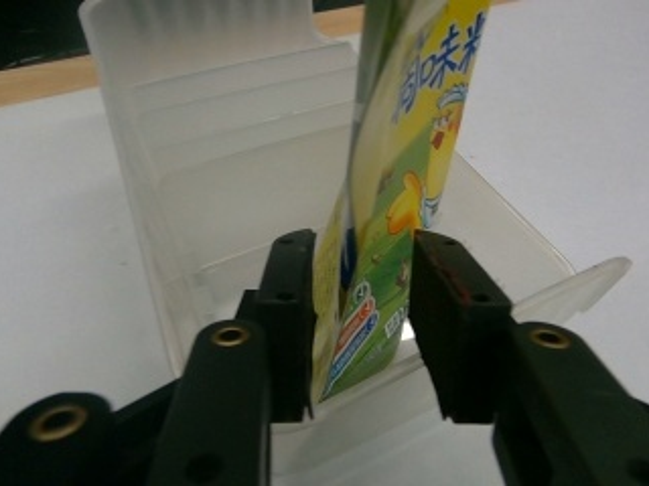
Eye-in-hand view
Input: How far from the point at (61, 337) is the point at (248, 359), in inches? Digits only.
Output: 6.8
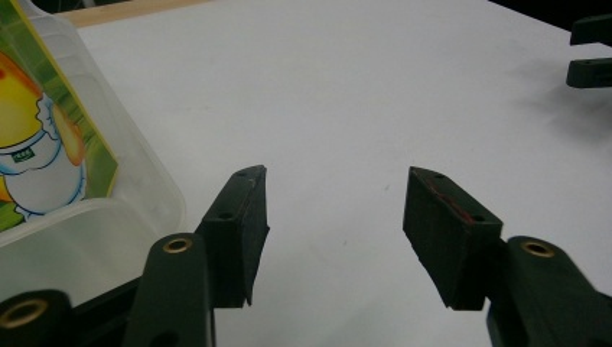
Input: How far from the point at (264, 31) is the point at (182, 214), in inches? Digits only.
Output: 9.5
